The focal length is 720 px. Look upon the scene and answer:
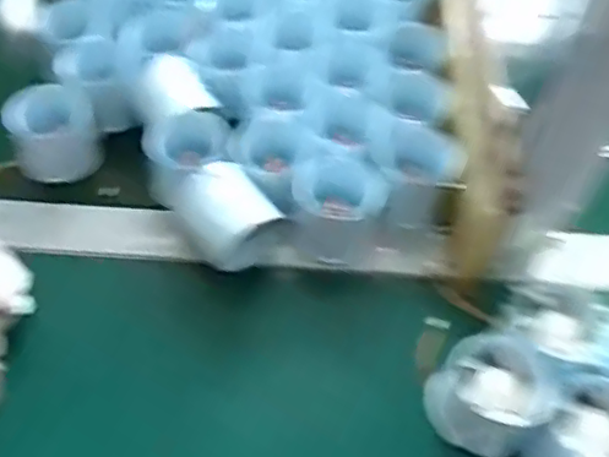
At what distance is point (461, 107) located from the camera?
1.733 ft

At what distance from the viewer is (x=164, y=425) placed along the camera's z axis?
51.1 centimetres

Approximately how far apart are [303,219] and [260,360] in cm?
12.8

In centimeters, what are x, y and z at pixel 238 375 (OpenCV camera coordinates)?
(-5.0, 10.9, 53.8)

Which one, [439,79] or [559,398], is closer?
[559,398]

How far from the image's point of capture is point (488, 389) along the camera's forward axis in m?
0.424

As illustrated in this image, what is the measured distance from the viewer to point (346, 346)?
56.5cm

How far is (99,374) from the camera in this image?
474 millimetres

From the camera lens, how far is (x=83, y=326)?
0.457 meters

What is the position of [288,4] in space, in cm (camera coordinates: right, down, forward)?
(-1.4, -18.7, 59.1)

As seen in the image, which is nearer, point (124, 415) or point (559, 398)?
point (559, 398)

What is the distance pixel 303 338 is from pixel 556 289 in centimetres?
18.7

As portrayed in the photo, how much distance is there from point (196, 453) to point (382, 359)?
160 mm

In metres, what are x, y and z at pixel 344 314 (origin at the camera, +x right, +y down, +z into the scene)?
(0.030, 0.066, 0.561)

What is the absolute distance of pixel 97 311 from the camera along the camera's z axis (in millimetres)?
461

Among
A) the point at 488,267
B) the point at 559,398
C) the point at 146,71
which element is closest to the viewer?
the point at 559,398

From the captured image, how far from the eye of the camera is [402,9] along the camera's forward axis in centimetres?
58.9

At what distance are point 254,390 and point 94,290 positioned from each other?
0.155 meters

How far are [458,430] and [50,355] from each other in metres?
0.252

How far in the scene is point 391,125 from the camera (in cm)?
51.0

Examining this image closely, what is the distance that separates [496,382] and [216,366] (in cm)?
20.4

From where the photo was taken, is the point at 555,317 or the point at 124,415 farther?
the point at 124,415

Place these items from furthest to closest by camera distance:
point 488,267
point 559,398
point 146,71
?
point 146,71
point 488,267
point 559,398
